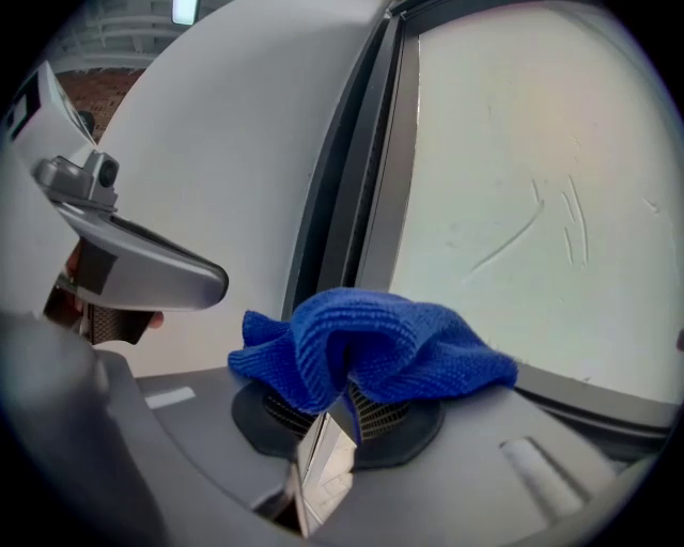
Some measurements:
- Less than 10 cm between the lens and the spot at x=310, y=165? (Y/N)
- N
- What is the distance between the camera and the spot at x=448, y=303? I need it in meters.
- 0.143 m
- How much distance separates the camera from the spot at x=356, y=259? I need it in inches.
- 5.7 in
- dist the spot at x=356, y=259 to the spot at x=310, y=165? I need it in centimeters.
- 15.5 cm
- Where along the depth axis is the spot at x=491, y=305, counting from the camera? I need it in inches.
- 4.4 in
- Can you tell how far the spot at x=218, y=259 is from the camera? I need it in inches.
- 6.6 in
